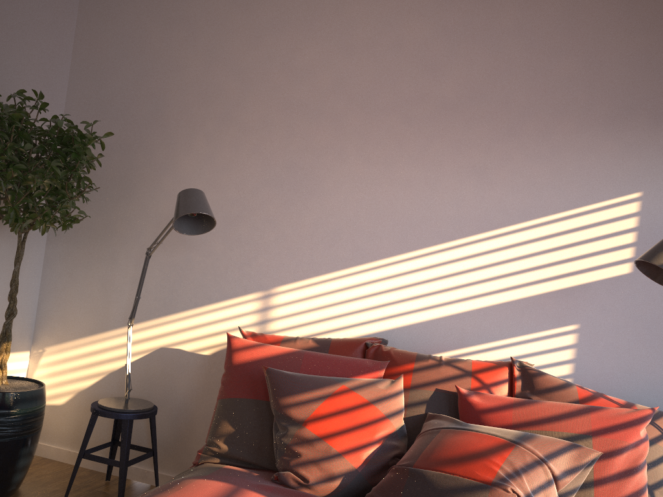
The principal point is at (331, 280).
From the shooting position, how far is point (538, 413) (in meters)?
2.19

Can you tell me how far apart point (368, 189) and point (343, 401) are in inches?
48.1

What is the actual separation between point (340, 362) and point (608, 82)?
182 cm

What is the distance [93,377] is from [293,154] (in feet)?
5.81

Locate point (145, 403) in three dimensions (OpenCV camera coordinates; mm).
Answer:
(-997, 661, 3070)

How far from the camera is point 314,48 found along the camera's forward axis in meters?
3.12

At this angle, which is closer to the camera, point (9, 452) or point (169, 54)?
point (9, 452)

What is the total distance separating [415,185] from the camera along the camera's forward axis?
2929mm

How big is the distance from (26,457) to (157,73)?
7.30 feet

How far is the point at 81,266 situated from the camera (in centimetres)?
347

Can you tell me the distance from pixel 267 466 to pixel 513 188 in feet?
5.68

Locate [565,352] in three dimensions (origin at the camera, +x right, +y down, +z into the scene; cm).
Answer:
(110, 34, 270)

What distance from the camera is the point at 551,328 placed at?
2.72 meters

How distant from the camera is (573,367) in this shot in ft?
8.80

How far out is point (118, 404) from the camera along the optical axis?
2.97 meters

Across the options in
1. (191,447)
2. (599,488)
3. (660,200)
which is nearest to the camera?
(599,488)

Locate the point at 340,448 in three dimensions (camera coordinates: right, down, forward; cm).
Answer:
(3, 61, 208)

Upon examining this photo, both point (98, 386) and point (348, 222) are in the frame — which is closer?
point (348, 222)

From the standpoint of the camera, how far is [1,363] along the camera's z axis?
9.47 ft

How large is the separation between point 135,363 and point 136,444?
1.52 ft

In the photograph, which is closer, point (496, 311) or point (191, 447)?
point (496, 311)

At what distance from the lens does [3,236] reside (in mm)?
3245

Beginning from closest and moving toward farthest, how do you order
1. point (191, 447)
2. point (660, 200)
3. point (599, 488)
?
point (599, 488) < point (660, 200) < point (191, 447)
